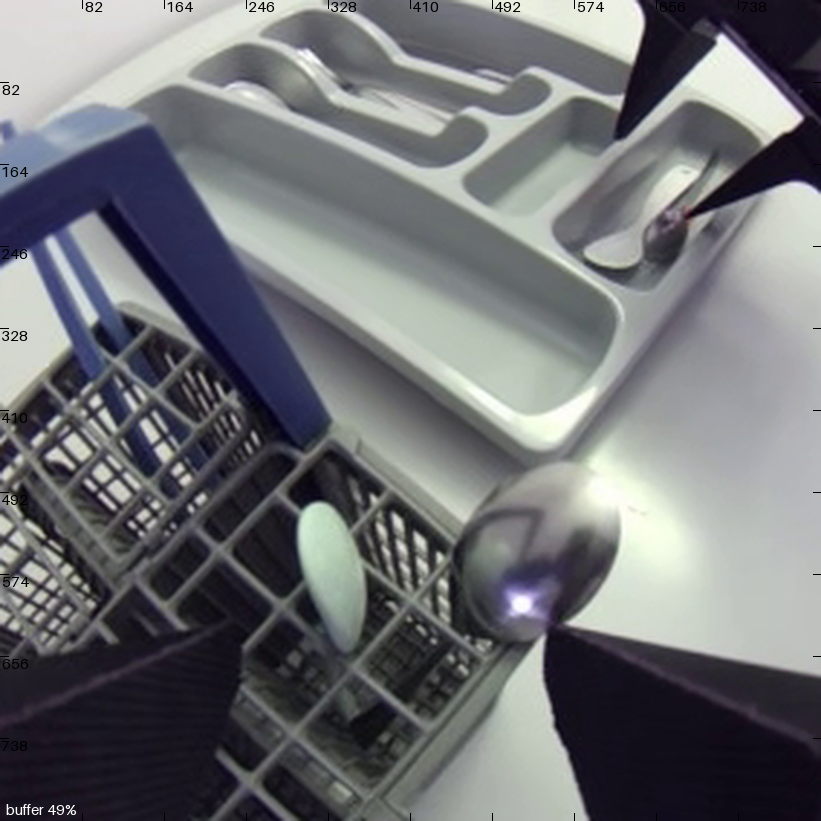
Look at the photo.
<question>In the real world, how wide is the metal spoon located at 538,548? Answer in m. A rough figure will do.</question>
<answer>About 0.03m across.</answer>
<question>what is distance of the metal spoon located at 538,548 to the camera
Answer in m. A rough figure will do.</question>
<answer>That's 0.11m.</answer>
